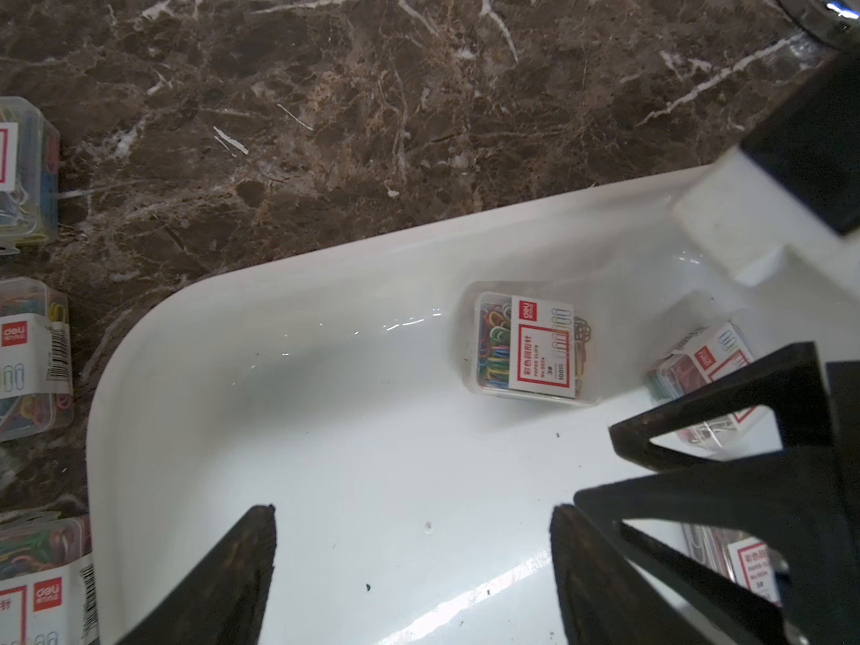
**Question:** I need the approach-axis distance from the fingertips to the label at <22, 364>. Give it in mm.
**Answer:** 75 mm

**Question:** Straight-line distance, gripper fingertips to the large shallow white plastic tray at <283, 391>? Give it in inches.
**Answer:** 4.8 in

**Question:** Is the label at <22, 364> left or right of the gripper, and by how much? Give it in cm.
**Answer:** 17.5 cm left

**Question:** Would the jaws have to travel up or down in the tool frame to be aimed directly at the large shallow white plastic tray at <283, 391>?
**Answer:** down

